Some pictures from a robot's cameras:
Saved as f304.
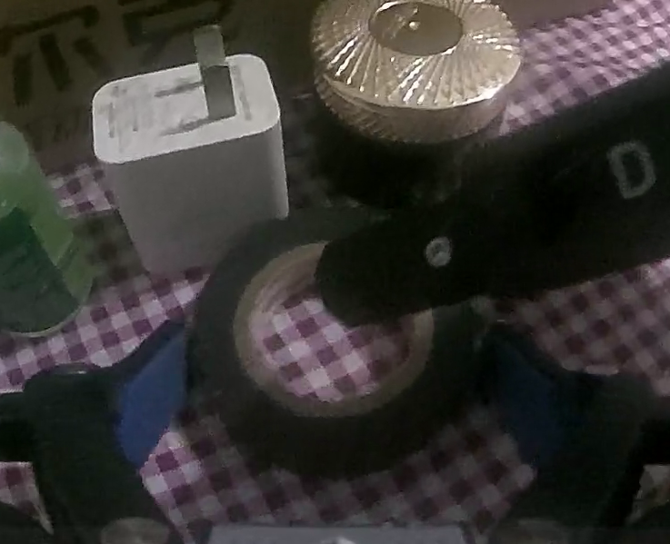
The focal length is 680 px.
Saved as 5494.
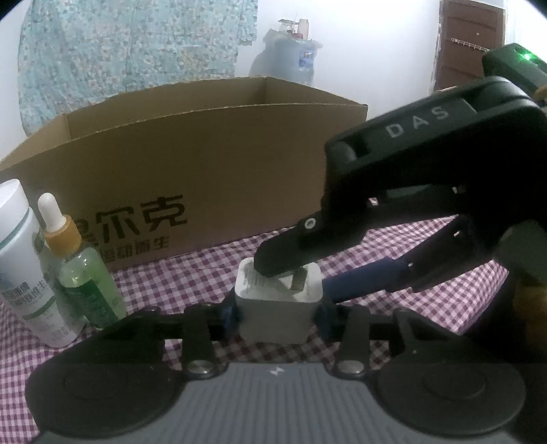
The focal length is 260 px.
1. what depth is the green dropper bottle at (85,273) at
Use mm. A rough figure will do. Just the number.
112
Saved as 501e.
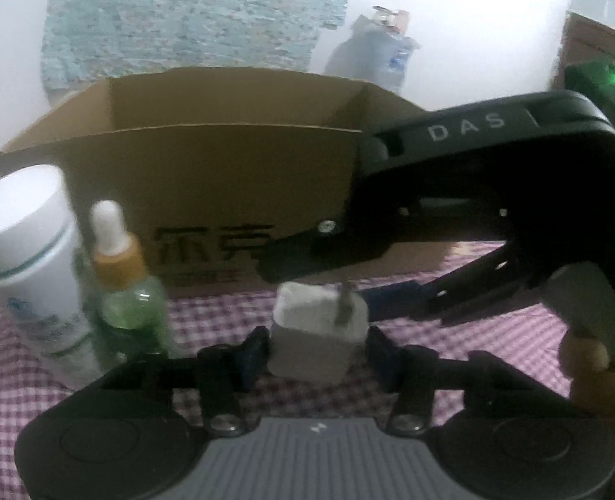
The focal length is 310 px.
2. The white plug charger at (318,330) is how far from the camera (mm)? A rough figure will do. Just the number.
116
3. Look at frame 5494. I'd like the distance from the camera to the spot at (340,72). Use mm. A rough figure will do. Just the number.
1625
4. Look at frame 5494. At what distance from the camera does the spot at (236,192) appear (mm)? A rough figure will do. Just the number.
191
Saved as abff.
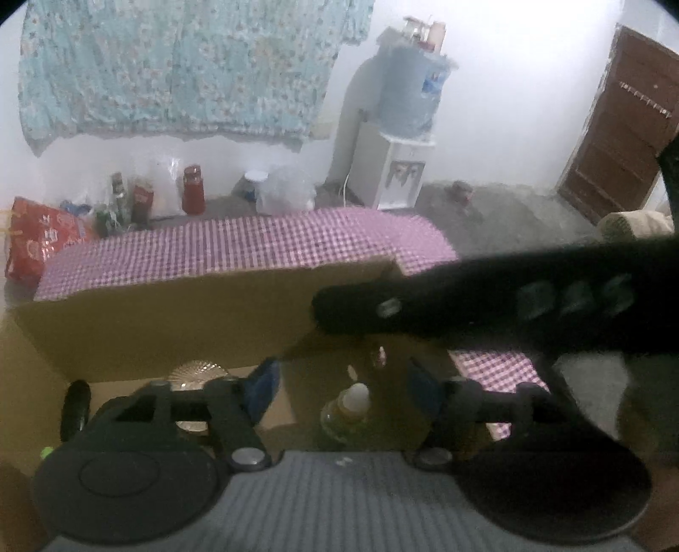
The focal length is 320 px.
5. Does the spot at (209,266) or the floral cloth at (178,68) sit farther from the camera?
floral cloth at (178,68)
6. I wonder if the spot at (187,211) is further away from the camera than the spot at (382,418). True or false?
true
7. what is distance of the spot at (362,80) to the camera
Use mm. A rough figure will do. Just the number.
1190
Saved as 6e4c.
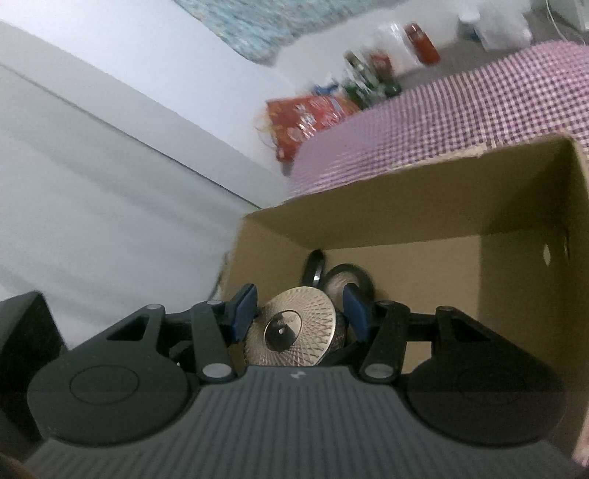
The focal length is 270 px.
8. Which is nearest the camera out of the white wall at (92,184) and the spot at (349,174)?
spot at (349,174)
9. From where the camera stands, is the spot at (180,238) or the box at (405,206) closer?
box at (405,206)
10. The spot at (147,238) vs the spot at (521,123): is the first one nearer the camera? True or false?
false
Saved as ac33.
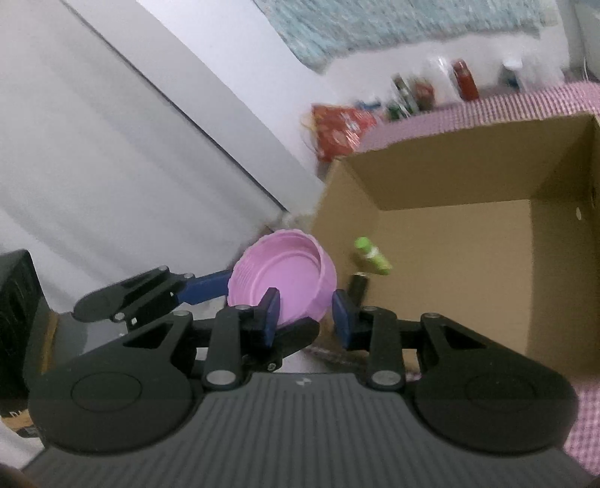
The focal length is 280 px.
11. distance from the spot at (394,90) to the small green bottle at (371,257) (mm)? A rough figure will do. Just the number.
1243
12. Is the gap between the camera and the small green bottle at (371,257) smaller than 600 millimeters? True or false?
true
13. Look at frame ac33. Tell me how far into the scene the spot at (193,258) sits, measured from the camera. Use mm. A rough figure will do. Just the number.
1211
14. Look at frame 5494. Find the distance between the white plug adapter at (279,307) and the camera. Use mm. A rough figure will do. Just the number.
114
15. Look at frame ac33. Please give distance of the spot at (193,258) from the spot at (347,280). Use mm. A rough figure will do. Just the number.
991
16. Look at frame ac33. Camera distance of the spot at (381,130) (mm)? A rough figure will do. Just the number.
569
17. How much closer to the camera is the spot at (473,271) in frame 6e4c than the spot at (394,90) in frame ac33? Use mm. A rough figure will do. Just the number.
1047
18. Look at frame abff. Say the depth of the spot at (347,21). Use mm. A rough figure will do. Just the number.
952
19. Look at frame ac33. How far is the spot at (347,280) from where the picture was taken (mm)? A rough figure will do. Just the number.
389
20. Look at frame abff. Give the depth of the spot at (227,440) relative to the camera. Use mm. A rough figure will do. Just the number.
67
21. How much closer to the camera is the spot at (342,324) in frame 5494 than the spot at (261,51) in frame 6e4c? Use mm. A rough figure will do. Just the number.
1092
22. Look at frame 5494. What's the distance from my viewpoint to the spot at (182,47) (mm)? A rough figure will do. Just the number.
1075
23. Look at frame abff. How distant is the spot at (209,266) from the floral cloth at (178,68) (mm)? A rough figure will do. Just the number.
1015
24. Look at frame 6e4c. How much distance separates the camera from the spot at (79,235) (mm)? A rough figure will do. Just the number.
896
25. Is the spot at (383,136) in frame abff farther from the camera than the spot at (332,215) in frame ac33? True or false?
true
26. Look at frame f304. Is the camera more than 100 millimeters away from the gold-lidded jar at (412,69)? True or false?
true
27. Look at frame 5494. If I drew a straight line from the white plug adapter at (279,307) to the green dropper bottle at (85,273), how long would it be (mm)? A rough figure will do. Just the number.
108
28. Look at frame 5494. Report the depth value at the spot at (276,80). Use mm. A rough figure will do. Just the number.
324
